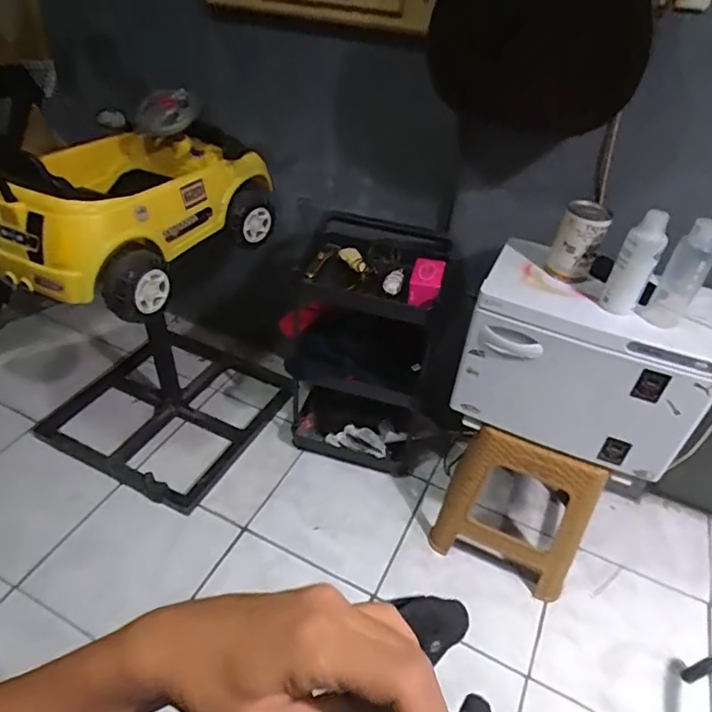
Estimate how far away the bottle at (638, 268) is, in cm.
96.1
